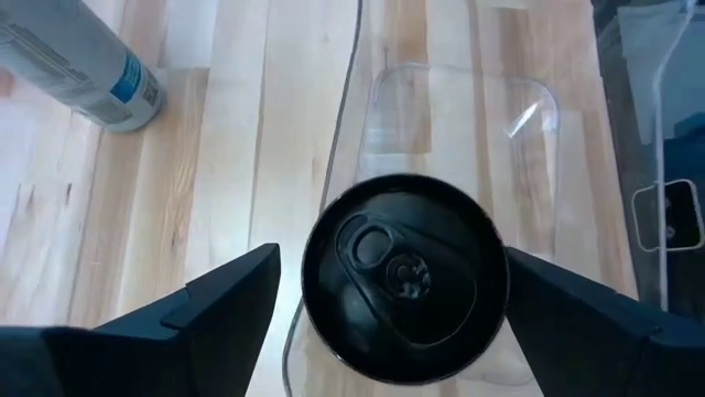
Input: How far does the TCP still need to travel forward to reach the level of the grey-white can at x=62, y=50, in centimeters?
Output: 10.7 centimeters.
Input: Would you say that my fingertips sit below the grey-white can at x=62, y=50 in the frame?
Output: Yes.
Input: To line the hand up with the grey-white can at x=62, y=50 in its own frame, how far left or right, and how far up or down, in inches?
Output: 6.6 inches left, 2.6 inches up.
